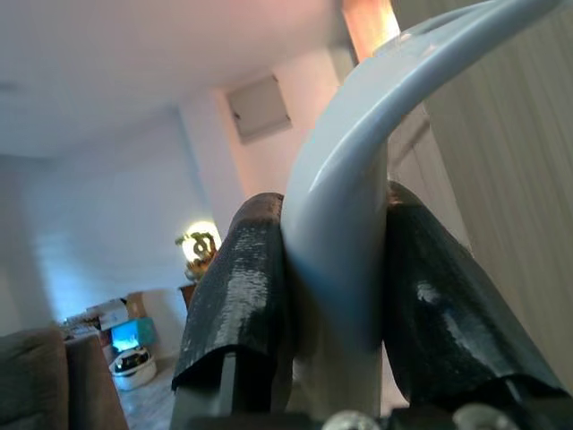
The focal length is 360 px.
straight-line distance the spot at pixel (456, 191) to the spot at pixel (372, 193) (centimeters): 77.7
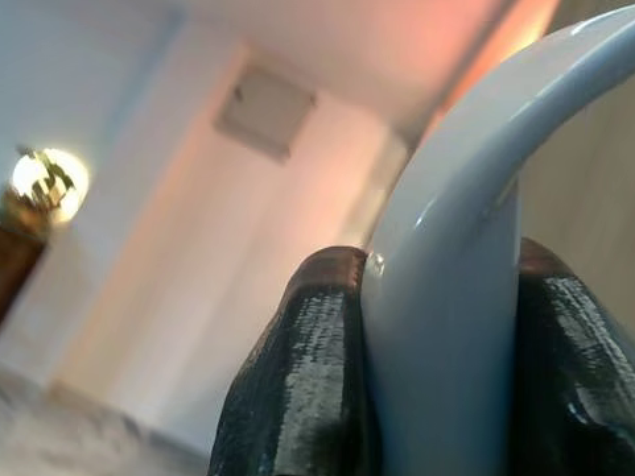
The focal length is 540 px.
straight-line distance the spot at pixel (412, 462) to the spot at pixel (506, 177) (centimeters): 3.7
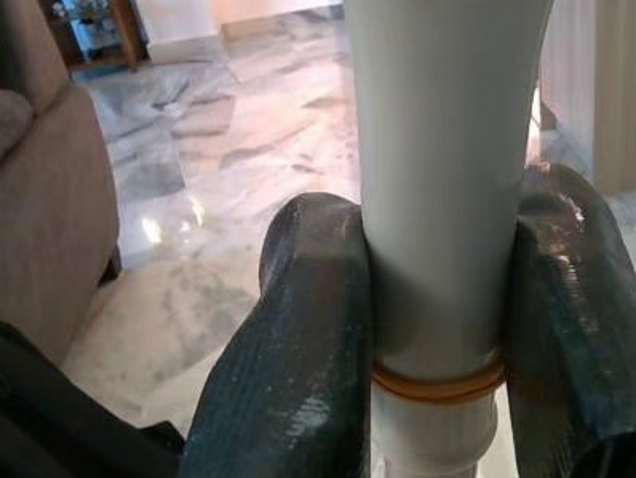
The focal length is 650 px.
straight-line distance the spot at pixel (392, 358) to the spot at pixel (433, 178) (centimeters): 2.9
